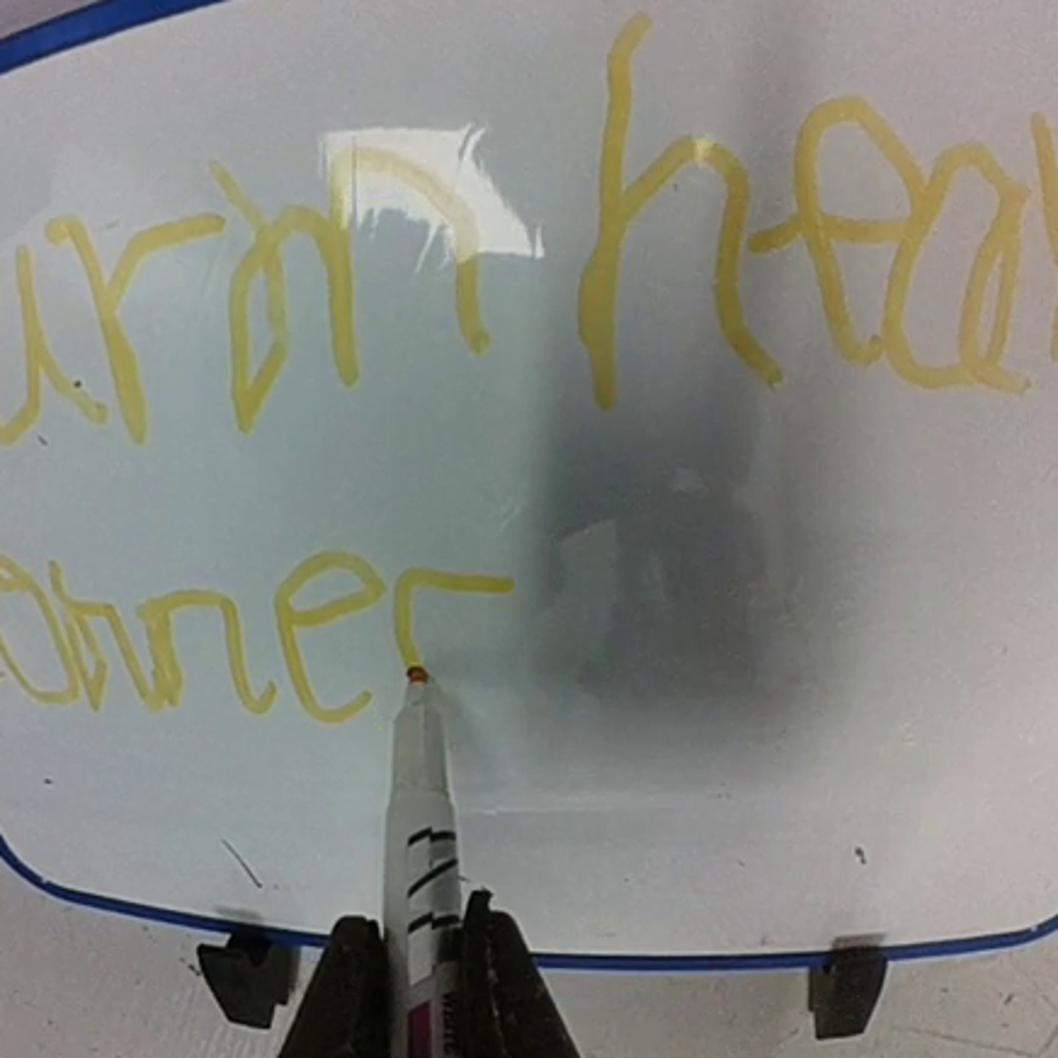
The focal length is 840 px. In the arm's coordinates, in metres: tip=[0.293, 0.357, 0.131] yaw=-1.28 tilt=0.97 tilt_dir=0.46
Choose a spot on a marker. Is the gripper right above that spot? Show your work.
Marker: at (423, 899)
Where the gripper would land: (527, 941)
Error right in the picture ≈ 0.000 m
Error up in the picture ≈ 0.005 m
Picture right, in the arm's axes = (cos(yaw), sin(yaw)) = (cos(-1.28), sin(-1.28)) = (0.287, -0.958)
Picture up, in the arm's axes = (-sin(yaw), cos(yaw)) = (0.958, 0.287)
Move = error right · picture right + error up · picture up = 0.000 · (0.287, -0.958) + 0.005 · (0.958, 0.287) = (0.005, 0.001) m
New position = tip + move = (0.293, 0.357) + (0.005, 0.001) = (0.298, 0.358) m
Length of the move = √(0.005² + 0.001²) = 0.005 m
Lined up (within 0.02 m)? 0.005 < 0.02, so yes
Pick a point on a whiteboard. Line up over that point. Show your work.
Whiteboard: at (675, 345)
Where the gripper would land: (527, 941)
Error right in the picture ≈ 0.037 m
Error up in the picture ≈ 0.076 m
Picture right, in the arm's axes = (cos(yaw), sin(yaw)) = (cos(-1.28), sin(-1.28)) = (0.287, -0.958)
Picture up, in the arm's axes = (-sin(yaw), cos(yaw)) = (0.958, 0.287)
Move = error right · picture right + error up · picture up = 0.037 · (0.287, -0.958) + 0.076 · (0.958, 0.287) = (0.083, -0.014) m
New position = tip + move = (0.293, 0.357) + (0.083, -0.014) = (0.376, 0.343) m
Length of the move = √(0.083² + (-0.014)²) = 0.084 m
Lined up before moving (within 0.02 m)? 0.084 ≥ 0.02, so no
